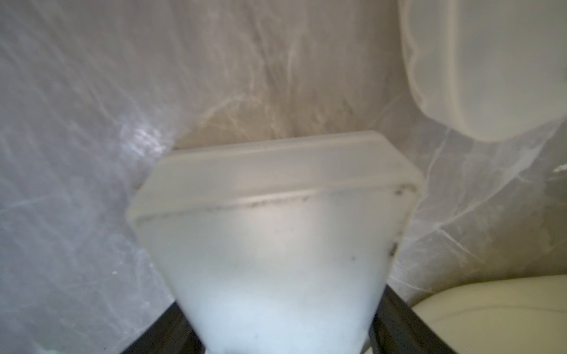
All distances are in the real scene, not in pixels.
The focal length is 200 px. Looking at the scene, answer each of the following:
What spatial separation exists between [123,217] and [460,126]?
0.420 ft

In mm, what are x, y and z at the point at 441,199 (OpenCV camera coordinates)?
(73, 12, 92)

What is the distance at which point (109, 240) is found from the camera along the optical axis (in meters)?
0.076

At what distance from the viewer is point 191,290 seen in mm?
60

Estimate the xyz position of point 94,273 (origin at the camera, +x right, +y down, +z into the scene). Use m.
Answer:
(-0.081, 0.041, 0.084)

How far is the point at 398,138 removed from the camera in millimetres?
72

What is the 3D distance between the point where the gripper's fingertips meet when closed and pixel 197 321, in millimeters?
41

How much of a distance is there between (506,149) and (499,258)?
3.59 inches

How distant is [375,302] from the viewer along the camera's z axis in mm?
72

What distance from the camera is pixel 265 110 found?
6.0 centimetres

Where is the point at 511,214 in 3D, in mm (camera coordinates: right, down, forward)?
(122, 21, 106)

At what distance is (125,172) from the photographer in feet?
0.208

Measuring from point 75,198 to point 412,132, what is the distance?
0.118 metres

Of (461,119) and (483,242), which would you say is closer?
(461,119)

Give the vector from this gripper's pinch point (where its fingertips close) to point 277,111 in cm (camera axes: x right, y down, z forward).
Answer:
(-0.2, -6.8, -3.4)

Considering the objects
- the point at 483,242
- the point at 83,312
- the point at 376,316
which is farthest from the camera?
the point at 483,242

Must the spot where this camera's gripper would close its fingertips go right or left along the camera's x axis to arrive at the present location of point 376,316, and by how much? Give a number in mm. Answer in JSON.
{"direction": "right", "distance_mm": 34}

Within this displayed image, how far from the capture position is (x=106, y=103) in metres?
0.053

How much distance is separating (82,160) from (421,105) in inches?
4.29

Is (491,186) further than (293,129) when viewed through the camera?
Yes

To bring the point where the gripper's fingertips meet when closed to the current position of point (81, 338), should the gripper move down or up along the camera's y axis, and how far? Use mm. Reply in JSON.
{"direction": "down", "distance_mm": 34}

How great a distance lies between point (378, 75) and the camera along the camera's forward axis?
0.195ft

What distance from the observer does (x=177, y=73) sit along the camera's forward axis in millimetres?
52

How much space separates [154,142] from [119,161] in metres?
0.013

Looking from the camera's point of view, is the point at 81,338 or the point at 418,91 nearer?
the point at 418,91

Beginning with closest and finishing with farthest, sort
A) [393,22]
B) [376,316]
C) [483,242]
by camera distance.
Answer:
[393,22] < [376,316] < [483,242]

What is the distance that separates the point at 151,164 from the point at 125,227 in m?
0.029
